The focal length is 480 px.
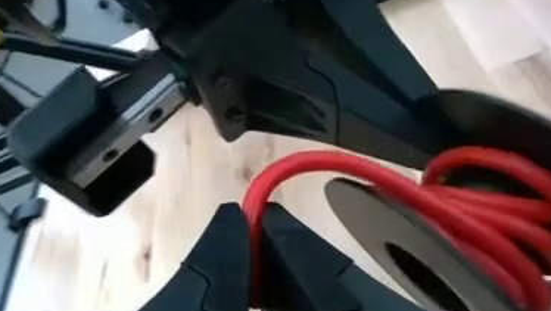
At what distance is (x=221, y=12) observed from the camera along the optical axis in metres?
0.14

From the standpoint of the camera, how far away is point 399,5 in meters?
0.48

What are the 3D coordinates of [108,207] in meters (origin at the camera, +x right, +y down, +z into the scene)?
(-0.061, 0.019, 0.167)

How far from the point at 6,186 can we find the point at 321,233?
459 mm

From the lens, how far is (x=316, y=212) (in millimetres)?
379

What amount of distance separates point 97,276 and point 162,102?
1.097 feet

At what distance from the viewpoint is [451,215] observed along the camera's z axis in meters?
0.11

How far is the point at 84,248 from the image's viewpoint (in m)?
0.46

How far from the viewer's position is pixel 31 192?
562mm

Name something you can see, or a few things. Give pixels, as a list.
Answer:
- red cord (498, 217)

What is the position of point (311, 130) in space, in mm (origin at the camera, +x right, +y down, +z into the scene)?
(11, -8, 155)

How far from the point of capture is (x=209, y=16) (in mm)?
136

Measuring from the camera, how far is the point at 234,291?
6.6 cm

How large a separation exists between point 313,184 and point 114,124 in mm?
262

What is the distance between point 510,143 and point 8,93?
57.5cm

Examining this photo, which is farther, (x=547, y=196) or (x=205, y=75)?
(x=205, y=75)

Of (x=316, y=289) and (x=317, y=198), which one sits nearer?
(x=316, y=289)

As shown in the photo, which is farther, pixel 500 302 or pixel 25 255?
pixel 25 255
